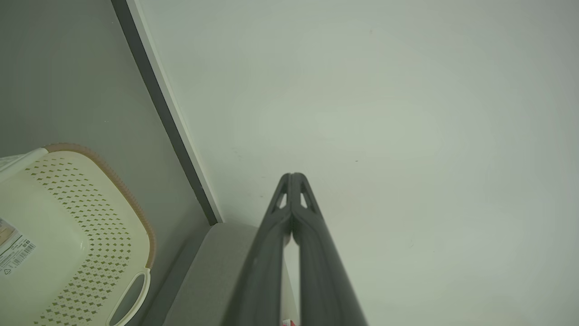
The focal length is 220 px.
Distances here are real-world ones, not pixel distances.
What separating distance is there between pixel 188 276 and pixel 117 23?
69.9 centimetres

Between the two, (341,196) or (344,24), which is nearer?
(344,24)

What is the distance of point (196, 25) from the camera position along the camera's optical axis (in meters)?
0.531

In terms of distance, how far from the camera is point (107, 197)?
0.386 meters

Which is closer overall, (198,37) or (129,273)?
(129,273)

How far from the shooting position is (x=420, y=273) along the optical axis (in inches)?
35.52

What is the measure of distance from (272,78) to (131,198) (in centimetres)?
43.0

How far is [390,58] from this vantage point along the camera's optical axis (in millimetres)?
533

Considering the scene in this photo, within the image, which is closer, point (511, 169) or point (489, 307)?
point (511, 169)

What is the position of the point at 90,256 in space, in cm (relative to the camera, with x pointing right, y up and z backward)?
(-41.8, -18.0, -43.5)

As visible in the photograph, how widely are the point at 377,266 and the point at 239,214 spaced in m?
0.642

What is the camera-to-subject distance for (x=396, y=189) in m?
0.735

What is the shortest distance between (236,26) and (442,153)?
678 millimetres

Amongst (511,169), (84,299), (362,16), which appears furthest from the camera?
(511,169)

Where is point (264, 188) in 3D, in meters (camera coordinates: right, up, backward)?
(-0.090, -0.065, -0.781)

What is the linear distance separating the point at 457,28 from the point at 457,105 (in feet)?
0.619

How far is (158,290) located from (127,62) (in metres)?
0.643

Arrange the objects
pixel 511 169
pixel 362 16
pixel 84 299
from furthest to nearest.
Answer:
pixel 511 169 > pixel 362 16 > pixel 84 299

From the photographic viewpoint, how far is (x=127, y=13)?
0.519m

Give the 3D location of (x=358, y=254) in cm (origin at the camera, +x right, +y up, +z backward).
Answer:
(29.4, -35.9, -92.5)

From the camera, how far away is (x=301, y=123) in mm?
642

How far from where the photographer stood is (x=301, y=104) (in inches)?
24.17

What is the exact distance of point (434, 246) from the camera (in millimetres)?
837
